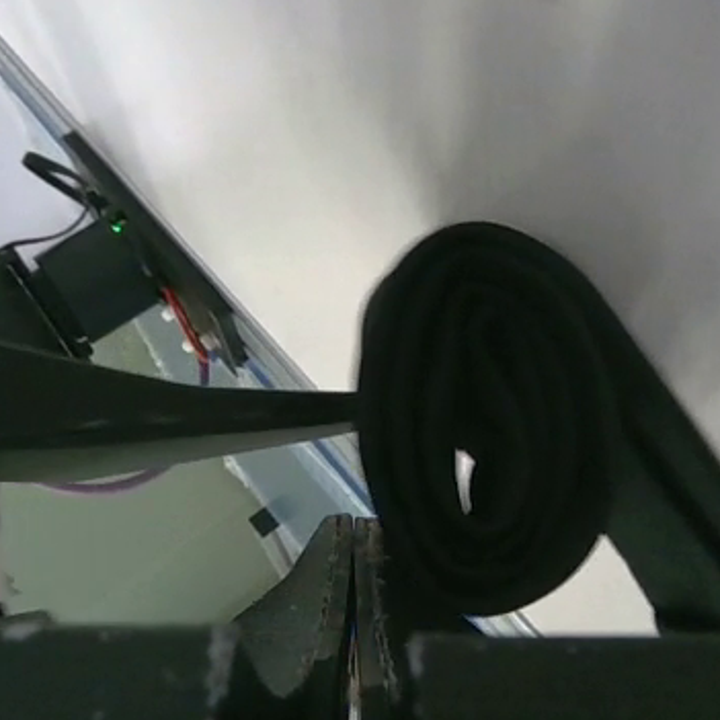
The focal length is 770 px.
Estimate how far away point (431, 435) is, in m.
0.145
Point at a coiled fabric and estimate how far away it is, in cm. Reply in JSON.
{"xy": [481, 362], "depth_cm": 15.3}
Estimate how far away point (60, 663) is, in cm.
3.0
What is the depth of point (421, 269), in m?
0.156
